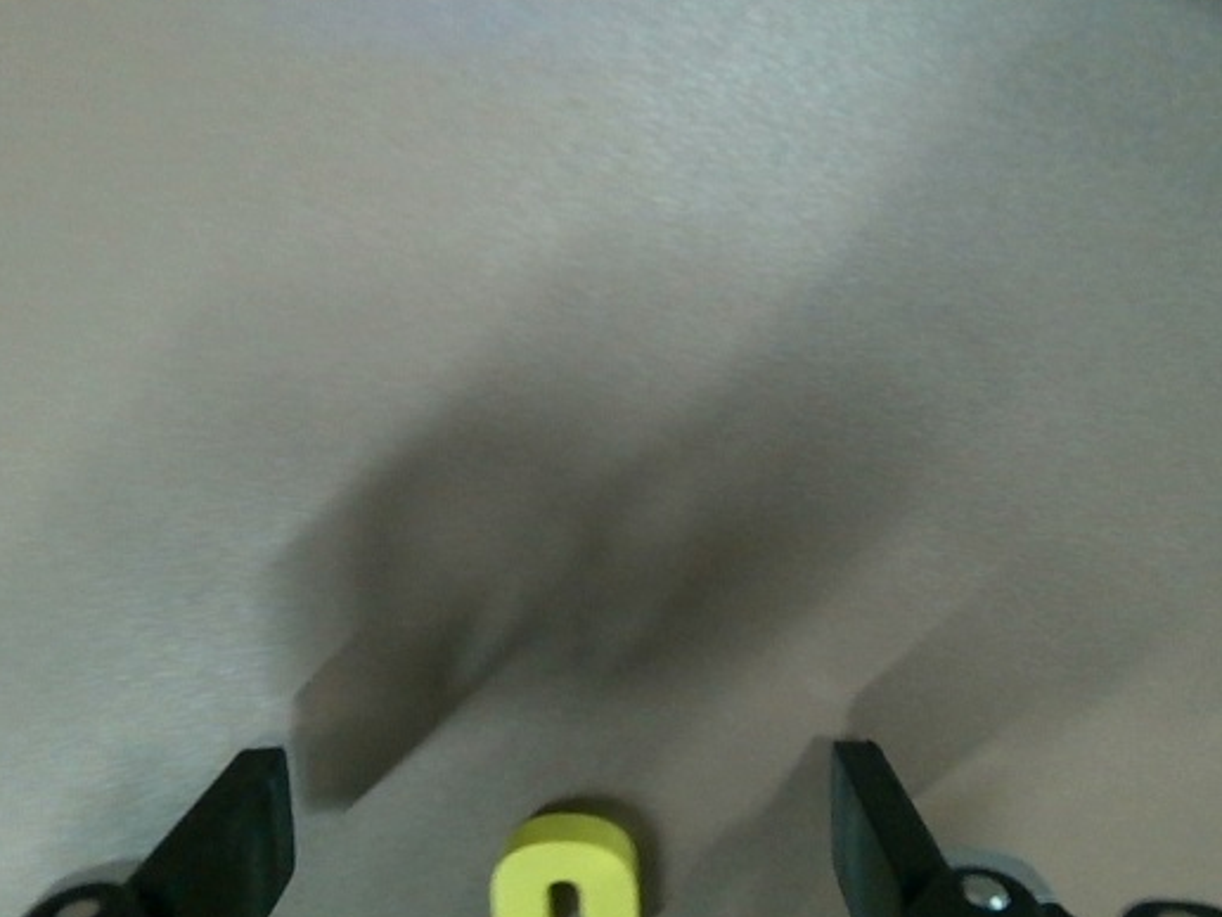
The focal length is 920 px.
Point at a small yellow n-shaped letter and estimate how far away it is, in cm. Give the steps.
Location: (583, 851)
Edge pixels: (491, 894), (638, 894)
Size in the image = 638 - 491 = 147 px
Actual size: about 2.4 cm
Depth = focal length * actual size / size in the image = 920 * 2.4 / 147 = 15.0 cm
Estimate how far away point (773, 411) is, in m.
0.140
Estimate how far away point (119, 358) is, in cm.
14.2
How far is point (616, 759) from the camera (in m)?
0.150
